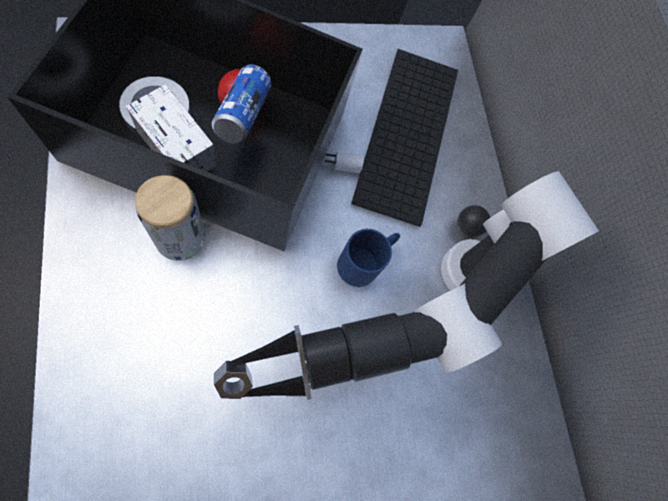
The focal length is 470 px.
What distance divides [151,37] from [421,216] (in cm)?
59.7

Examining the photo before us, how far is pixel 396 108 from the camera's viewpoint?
0.899m

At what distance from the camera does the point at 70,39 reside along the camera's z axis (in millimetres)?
684

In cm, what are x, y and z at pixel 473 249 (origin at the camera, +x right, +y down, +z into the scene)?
(22.2, -0.2, 75.2)

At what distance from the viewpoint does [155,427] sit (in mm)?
677

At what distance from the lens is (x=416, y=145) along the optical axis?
2.897 ft

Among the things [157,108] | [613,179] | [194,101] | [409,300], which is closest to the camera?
[613,179]

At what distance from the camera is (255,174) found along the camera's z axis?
824mm

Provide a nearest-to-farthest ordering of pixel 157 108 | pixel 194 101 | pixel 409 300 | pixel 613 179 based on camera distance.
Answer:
1. pixel 613 179
2. pixel 157 108
3. pixel 409 300
4. pixel 194 101

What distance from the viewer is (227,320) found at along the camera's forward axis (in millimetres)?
740

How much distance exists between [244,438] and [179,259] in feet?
0.946

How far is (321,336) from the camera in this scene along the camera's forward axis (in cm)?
54.6

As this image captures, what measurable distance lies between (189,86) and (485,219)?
576 mm

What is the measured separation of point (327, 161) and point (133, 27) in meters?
0.412

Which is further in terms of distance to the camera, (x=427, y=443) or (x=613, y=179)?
(x=427, y=443)

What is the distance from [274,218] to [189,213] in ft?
0.381

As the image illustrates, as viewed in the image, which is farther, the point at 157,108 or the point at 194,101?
the point at 194,101

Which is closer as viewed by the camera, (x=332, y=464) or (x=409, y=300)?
(x=332, y=464)

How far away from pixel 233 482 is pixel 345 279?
0.341 metres

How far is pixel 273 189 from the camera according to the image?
2.692 feet

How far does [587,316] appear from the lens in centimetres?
73.5

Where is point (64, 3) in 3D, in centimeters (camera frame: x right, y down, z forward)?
(-90.4, -82.9, 159.4)

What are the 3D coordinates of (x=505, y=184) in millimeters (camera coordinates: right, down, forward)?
(337, -129, 933)
